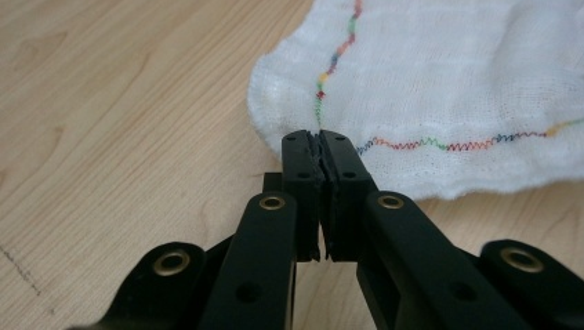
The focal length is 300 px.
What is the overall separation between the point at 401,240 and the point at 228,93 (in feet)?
0.431

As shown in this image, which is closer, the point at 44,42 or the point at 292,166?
the point at 292,166

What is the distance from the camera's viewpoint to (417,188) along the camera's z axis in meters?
0.119

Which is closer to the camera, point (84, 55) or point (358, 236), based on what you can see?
point (358, 236)

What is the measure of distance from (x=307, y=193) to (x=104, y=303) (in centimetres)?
10.3

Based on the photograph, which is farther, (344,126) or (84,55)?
(84,55)

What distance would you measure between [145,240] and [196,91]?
83 millimetres

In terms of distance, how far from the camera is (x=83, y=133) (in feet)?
0.524

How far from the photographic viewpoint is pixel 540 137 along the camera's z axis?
0.129 metres

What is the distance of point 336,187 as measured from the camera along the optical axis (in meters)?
0.084

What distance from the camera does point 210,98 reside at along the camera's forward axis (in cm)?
16.5

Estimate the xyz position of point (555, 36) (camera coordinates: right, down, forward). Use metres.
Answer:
(0.136, -0.066, 0.153)

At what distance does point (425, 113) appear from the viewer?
140 millimetres

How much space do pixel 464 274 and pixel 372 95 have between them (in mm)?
112

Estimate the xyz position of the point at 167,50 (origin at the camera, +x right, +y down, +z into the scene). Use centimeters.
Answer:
(-7.6, -7.0, 18.3)

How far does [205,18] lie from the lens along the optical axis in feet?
0.633

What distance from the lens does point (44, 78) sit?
0.178 meters

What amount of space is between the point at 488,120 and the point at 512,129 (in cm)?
1.2

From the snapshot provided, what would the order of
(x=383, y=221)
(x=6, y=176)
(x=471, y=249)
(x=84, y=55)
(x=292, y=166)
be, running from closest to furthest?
(x=383, y=221) → (x=292, y=166) → (x=471, y=249) → (x=6, y=176) → (x=84, y=55)

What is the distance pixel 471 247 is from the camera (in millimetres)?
125

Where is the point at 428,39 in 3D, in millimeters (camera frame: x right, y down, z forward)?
(78, -72, 170)

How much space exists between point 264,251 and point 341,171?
36 mm

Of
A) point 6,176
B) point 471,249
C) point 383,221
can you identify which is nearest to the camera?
point 383,221
